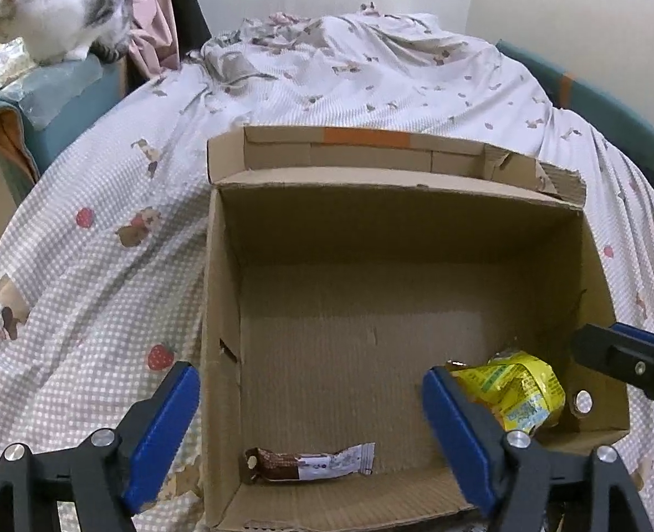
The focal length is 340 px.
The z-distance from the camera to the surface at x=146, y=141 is 40 cm.
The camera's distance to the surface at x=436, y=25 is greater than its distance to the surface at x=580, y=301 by 95 cm.
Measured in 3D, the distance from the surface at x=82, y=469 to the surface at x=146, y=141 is 46 cm.
